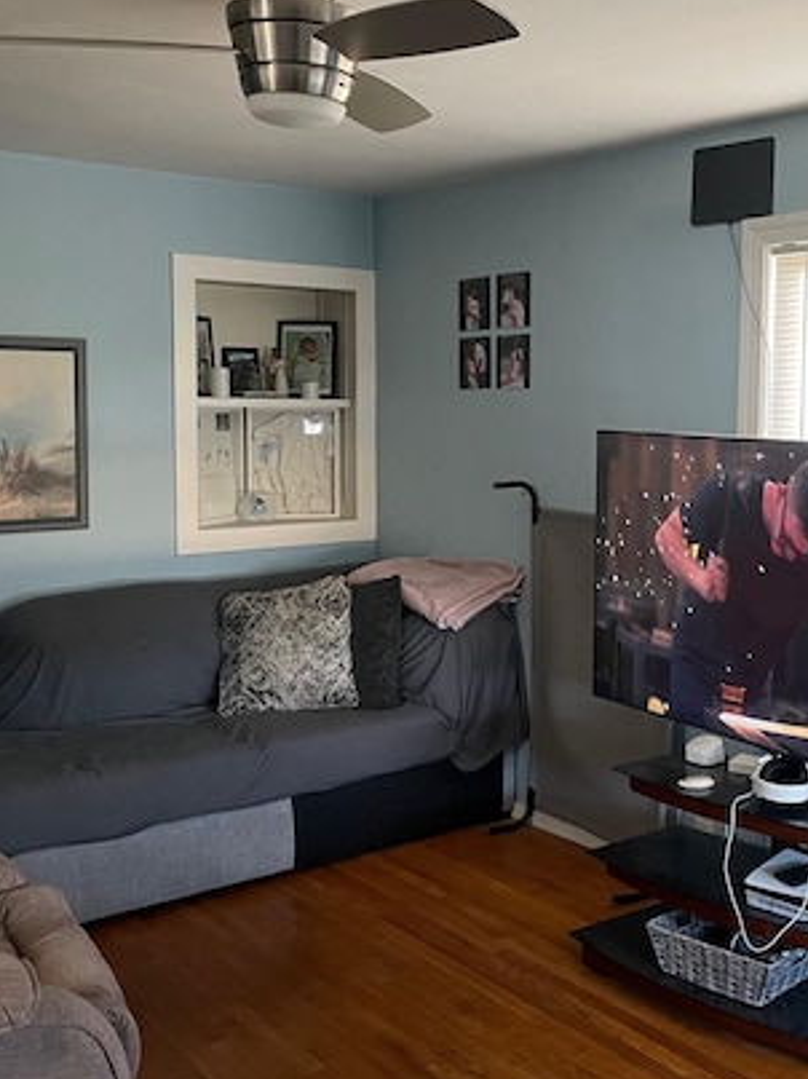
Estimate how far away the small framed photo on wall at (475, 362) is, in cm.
453.5
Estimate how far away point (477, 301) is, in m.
4.516
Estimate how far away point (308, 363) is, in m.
5.070
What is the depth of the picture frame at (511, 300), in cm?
434.8
